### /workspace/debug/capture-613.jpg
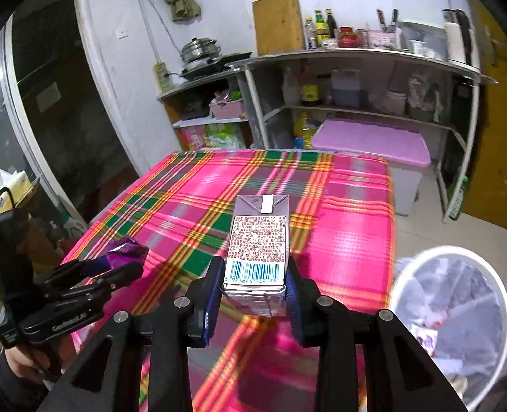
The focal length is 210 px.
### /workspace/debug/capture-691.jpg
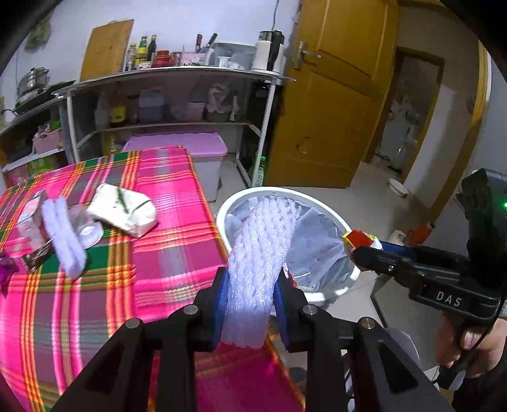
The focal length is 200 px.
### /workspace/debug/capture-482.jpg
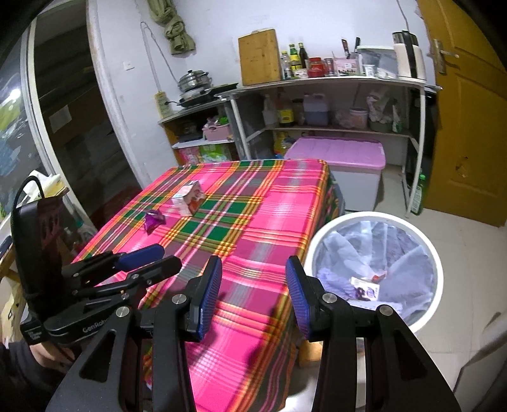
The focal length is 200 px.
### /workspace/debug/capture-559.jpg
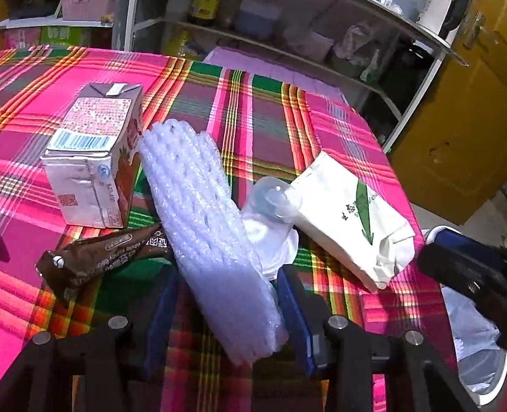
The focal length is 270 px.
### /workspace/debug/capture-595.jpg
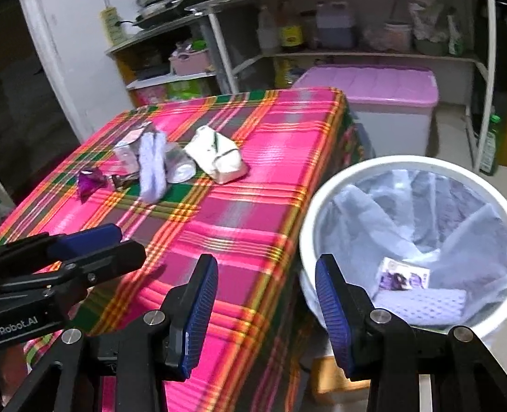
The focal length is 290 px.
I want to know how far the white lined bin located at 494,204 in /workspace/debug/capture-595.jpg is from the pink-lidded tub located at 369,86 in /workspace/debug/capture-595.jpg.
roughly 77.9cm
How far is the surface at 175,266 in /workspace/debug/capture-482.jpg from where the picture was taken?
roughly 16.7cm
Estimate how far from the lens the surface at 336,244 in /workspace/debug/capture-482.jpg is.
roughly 33.5cm
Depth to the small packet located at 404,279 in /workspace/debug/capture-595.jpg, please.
roughly 33.3cm
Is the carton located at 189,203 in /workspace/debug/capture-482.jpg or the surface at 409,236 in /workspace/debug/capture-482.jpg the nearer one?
the surface at 409,236 in /workspace/debug/capture-482.jpg
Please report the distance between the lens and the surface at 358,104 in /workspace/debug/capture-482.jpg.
roughly 99.8cm
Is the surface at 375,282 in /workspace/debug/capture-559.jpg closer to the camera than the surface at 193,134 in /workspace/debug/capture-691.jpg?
yes
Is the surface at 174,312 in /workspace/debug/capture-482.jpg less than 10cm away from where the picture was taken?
yes
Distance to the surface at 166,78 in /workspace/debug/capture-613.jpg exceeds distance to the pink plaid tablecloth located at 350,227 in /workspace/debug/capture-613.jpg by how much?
roughly 92.6cm
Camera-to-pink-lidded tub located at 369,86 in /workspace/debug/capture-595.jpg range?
roughly 88.2cm
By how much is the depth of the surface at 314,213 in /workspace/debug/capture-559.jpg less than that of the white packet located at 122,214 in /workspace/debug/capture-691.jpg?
4.6cm
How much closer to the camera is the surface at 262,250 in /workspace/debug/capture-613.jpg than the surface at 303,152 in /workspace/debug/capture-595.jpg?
22.5cm
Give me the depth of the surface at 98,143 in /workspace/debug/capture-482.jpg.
roughly 231.7cm
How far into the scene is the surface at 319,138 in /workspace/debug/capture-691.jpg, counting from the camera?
roughly 116.1cm
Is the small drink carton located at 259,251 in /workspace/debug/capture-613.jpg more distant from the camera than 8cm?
yes
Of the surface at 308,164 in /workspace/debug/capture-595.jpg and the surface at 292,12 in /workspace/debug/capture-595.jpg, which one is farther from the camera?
the surface at 292,12 in /workspace/debug/capture-595.jpg
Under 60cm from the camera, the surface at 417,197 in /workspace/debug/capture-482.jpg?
no
